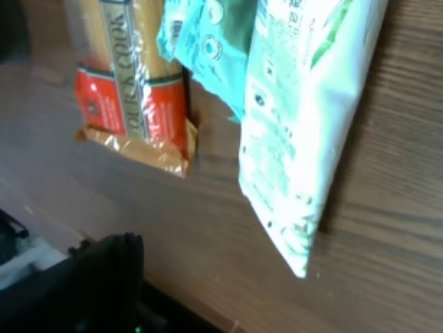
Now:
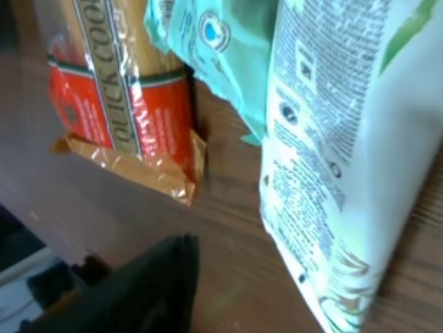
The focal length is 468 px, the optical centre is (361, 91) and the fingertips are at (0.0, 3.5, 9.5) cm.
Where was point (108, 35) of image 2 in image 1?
[128, 49]
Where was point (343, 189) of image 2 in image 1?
[293, 145]
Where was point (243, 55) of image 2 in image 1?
[230, 63]
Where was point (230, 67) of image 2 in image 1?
[222, 70]
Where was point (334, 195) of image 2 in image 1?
[288, 150]
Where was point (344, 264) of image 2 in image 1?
[296, 198]
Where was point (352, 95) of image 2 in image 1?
[295, 84]
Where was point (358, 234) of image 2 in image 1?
[304, 175]
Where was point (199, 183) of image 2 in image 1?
[191, 161]
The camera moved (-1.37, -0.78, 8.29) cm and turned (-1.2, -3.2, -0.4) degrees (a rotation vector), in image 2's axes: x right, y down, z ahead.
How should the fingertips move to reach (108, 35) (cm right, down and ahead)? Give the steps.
Match in image 1: (128, 49)
Lens distortion: small
Corrected for the turn = (128, 49) rotated by (1.2, 3.2, 0.4) degrees = (160, 39)
Shift in x = 160 - 108 = 52 px
Pixels from centre = 160 - 361 = -201 px
Depth = (focal length * move right - pixels from centre * move ahead) / shift = (468 * (-1.37) - (-201) * 8.29) / 52 = (-641.16 - (-1666.29)) / 52 = 1025.13 / 52 = 19.7 cm
Right of the camera = (x - centre x) * depth / focal length = (108 - 361) * 19.7 / 468 = -10.6 cm
Down from the camera = (y - centre y) * depth / focal length = (35 - 91) * 19.7 / 468 = -2.4 cm
From the fingertips = (right, down, depth) - fingertips = (-10.6, -2.4, 19.7) - (0.0, 3.5, 9.5) = (-10.6, -5.9, 10.2) cm
Between the fingers? no
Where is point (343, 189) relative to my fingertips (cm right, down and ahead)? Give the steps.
Match in image 1: (293, 145)
Lens distortion: small
Corrected for the turn = (293, 145) rotated by (1.2, 3.2, 0.4) degrees = (319, 134)
Shift in y = 134 - 189 = -55 px
Pixels from centre = 134 - 91 = 43 px
Depth = (focal length * move down - pixels from centre * move ahead) / shift = (468 * (-0.78) - 43 * 8.29) / (-55) = (-365.04 - 356.47) / (-55) = -721.51 / (-55) = 13.1 cm
Right of the camera = (x - centre x) * depth / focal length = (343 - 361) * 13.1 / 468 = -0.5 cm
Down from the camera = (y - centre y) * depth / focal length = (189 - 91) * 13.1 / 468 = 2.7 cm
From the fingertips = (right, down, depth) - fingertips = (-0.5, 2.7, 13.1) - (0.0, 3.5, 9.5) = (-0.5, -0.8, 3.6) cm
Between the fingers? no
